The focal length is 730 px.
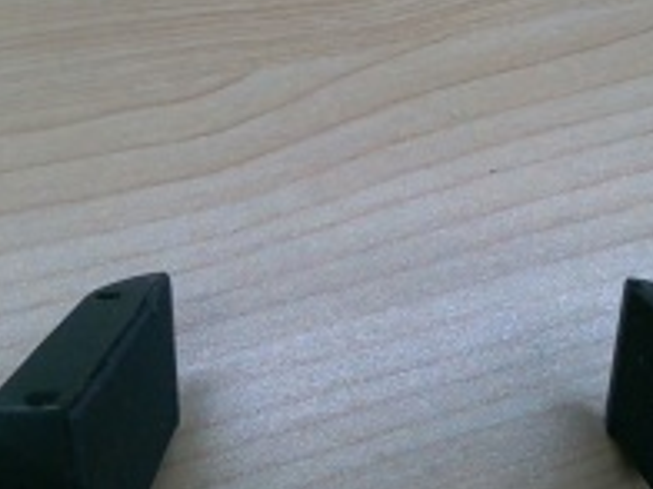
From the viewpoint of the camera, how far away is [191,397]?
0.370 ft

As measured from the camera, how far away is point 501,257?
126mm

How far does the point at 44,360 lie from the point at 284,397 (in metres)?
0.048

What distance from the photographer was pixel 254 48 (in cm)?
15.1

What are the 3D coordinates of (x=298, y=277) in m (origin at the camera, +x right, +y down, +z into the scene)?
(-0.005, 0.006, 0.124)

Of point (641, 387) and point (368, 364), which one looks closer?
point (641, 387)

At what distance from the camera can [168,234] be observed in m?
0.128

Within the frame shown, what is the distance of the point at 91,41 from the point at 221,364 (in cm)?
7.8

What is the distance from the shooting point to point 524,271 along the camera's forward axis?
0.125 metres

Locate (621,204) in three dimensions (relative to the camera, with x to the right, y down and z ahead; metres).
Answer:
(0.054, -0.007, 0.132)

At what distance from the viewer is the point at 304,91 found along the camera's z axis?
5.73 inches

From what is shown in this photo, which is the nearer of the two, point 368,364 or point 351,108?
point 368,364

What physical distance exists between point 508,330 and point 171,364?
57mm

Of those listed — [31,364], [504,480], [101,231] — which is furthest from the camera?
[101,231]

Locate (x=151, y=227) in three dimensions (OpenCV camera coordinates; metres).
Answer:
(-0.031, -0.003, 0.129)

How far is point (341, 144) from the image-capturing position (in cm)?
13.9

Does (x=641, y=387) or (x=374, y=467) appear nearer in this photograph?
(x=641, y=387)

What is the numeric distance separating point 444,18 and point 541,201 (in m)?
0.049

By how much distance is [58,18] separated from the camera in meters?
0.155

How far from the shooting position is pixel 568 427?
111 millimetres

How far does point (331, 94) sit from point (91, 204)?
0.051 m

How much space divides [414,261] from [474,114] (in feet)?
0.118

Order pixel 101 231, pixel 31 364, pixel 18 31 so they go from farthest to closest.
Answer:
1. pixel 18 31
2. pixel 101 231
3. pixel 31 364
